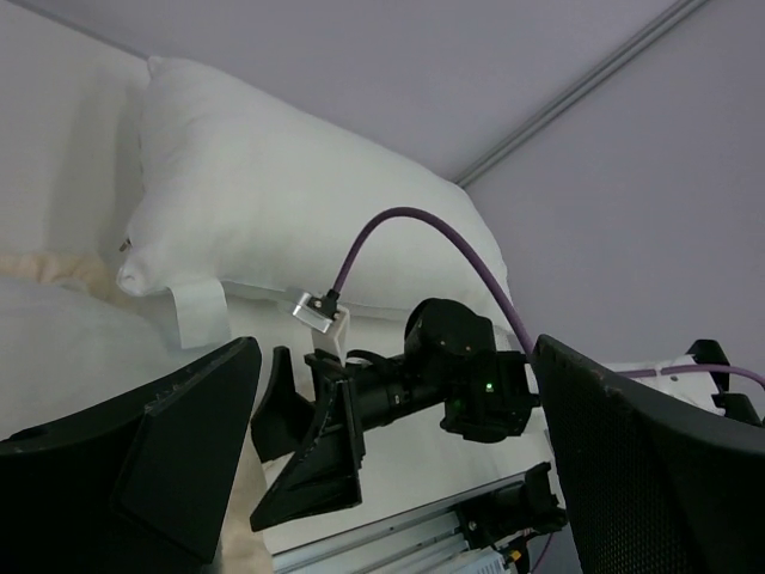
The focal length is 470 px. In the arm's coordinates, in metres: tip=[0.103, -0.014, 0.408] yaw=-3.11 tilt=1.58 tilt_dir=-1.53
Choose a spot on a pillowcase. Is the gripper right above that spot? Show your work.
Pillowcase: at (261, 196)
Spot straight below the gripper: (68, 547)
Offset right in the picture ≈ 0.019 m
Offset up in the picture ≈ 0.313 m
Picture right, in the arm's axes = (cos(yaw), sin(yaw)) = (cos(-3.11), sin(-3.11)) = (-1.000, -0.032)
Picture up, in the arm's axes = (-sin(yaw), cos(yaw)) = (0.032, -1.000)
Move = offset right · picture right + offset up · picture up = 0.019 · (-1.000, -0.032) + 0.313 · (0.032, -1.000) = (-0.009, -0.314) m
Target = tip + move = (0.103, -0.014) + (-0.009, -0.314) = (0.094, -0.328) m
Distance to move = √((-0.009)² + (-0.314)²) = 0.314 m
Lined up (within 0.02 m)? 0.314 ≥ 0.02, so no
